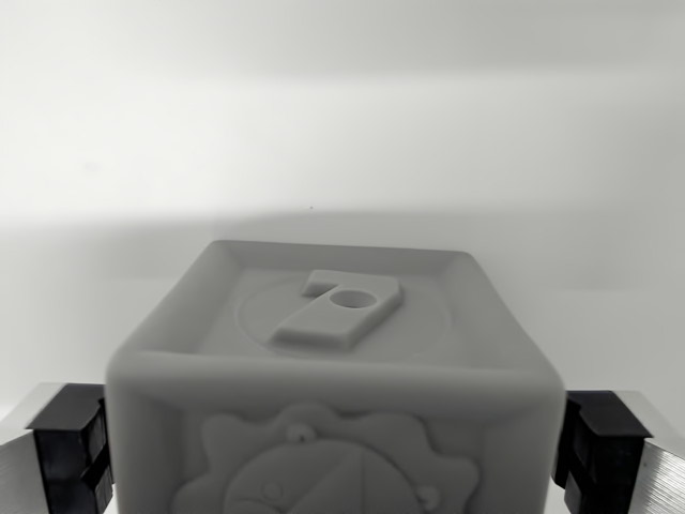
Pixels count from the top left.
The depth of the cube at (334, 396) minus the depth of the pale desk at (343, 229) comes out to -4.4 cm.
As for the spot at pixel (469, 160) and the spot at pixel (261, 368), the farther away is the spot at pixel (469, 160).
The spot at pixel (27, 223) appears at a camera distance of 11.1 cm.
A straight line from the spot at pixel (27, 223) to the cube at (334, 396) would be 8.1 cm long.
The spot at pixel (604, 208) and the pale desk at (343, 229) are 5.3 cm apart.
